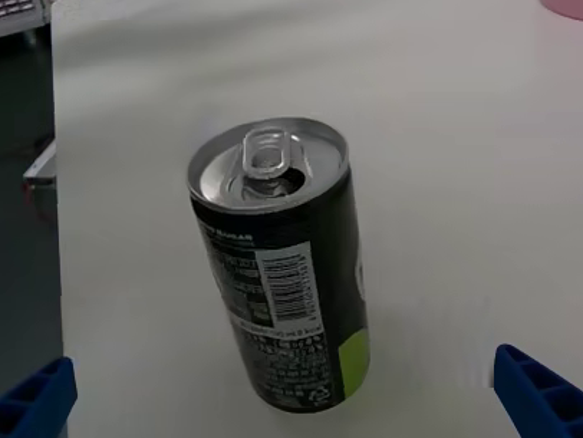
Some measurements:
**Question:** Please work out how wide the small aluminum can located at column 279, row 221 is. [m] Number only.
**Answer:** 0.048

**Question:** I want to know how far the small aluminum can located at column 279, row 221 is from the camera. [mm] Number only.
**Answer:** 163

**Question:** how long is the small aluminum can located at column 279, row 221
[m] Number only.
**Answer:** 0.111

